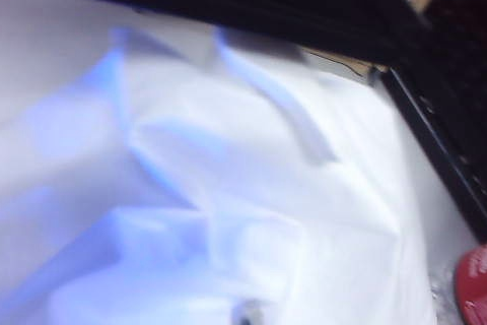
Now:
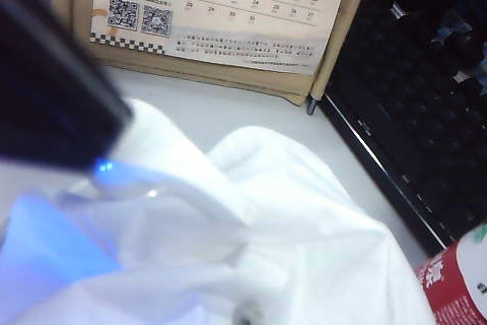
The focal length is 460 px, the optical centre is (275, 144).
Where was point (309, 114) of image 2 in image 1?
[371, 85]
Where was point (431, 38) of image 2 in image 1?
out of view
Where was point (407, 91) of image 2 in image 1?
[472, 73]
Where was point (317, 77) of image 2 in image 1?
hidden
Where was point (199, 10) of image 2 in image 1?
out of view
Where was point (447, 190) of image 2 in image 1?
out of view
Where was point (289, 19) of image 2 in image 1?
out of view
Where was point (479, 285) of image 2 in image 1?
out of view
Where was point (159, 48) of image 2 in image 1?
hidden
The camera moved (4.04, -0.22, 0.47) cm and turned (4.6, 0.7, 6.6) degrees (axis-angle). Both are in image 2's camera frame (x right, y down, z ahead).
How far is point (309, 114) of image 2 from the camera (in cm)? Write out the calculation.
Match in image 1: (371, 85)
Lens distortion: small
With the camera's turn undone = (371, 85) rotated by (-4.6, -0.7, -6.6) degrees = (359, 112)
Disparity in x = 359 - 309 = 50 px
Pixels from centre = 359 - 275 = 84 px
Depth = (focal length × move right - pixels from centre × move ahead) / disparity = (460 × 4.04 - 84 × 0.47) / 50 = (1858.4 - 39.48) / 50 = 1818.92 / 50 = 36.4 cm
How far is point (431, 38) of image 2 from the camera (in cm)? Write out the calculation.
Match in image 1: out of view, so can't triangulate
Depth ≈ 43.0 cm
